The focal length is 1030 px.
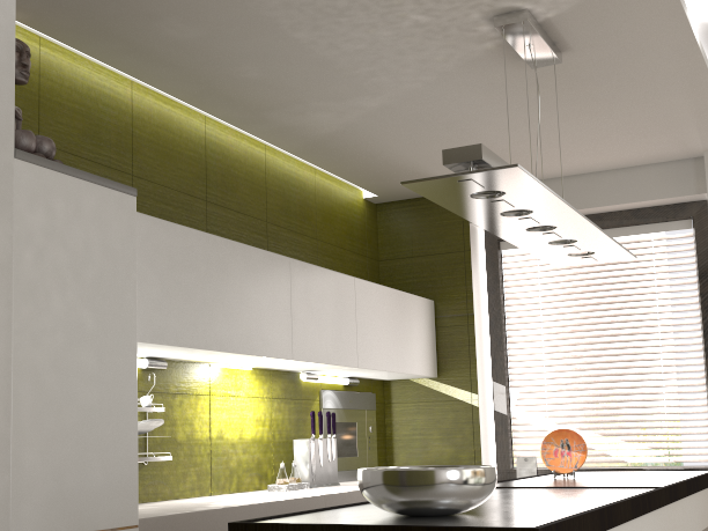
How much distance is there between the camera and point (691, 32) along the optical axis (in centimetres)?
368

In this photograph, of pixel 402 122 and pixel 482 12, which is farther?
pixel 402 122

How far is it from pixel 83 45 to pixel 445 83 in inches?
55.4

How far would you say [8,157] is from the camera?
2.63 metres

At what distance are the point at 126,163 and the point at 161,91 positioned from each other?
40 cm

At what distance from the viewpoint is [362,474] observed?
2.26 metres

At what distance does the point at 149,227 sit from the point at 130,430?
749mm

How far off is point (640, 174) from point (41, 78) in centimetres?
324

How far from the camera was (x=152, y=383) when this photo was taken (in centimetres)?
387

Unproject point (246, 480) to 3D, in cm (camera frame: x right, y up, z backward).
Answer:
(-47, -94, -443)

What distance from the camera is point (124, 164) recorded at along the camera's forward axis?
152 inches

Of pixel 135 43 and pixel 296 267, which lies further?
pixel 296 267

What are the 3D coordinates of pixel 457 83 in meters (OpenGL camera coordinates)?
(0.40, 0.71, -4.07)

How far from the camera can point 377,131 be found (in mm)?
4644

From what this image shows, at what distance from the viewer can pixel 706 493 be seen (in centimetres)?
403

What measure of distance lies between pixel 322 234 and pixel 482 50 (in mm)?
1847

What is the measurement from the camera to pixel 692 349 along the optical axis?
541 cm

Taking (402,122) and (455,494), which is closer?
(455,494)

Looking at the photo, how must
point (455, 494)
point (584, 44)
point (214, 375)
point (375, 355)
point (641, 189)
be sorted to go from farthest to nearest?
point (641, 189), point (375, 355), point (214, 375), point (584, 44), point (455, 494)

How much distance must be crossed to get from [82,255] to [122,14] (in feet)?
2.86

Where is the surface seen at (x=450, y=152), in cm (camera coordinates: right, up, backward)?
(26, 31, -282)

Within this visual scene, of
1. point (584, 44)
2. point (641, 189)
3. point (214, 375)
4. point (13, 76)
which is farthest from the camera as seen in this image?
point (641, 189)

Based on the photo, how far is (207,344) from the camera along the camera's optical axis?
12.0ft
